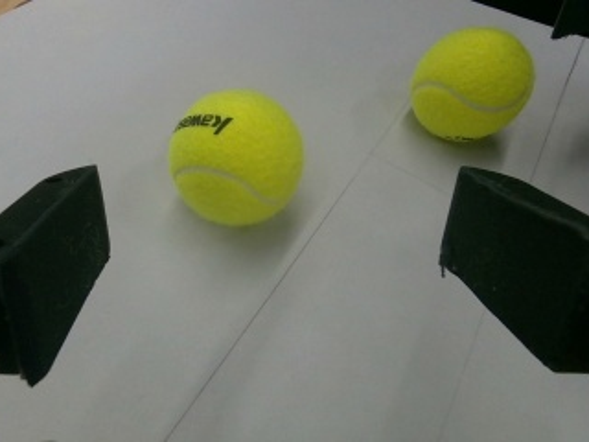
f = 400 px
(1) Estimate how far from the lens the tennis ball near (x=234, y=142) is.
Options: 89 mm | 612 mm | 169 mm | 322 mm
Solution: 169 mm
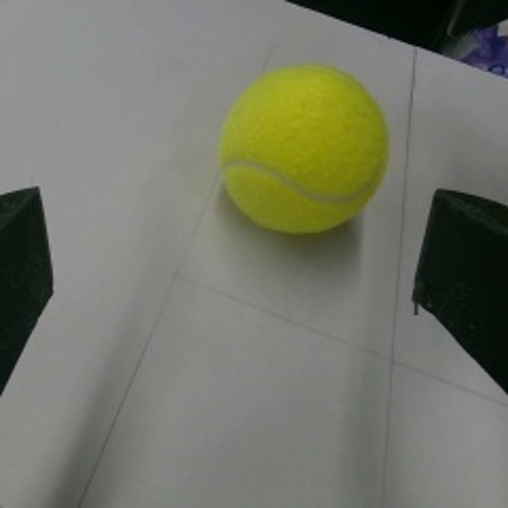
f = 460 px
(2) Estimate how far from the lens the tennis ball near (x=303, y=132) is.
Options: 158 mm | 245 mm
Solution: 158 mm
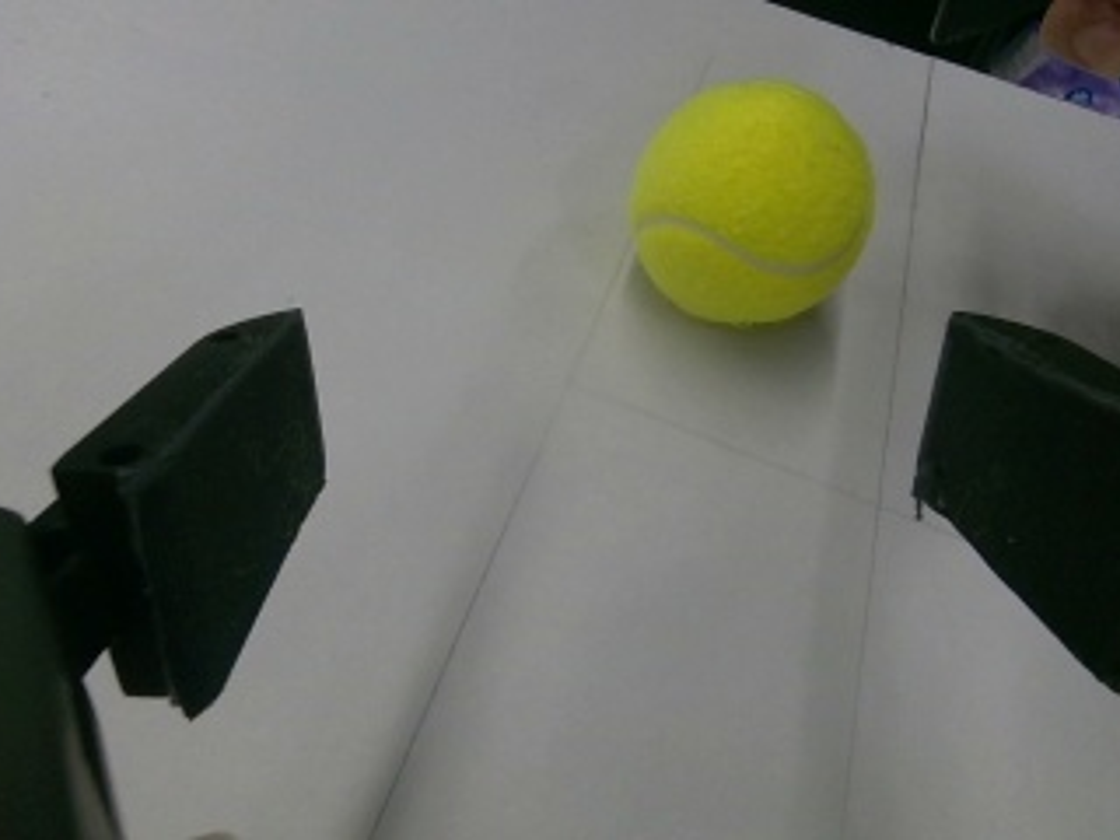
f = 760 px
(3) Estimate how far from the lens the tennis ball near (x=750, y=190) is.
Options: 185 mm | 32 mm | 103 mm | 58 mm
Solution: 185 mm
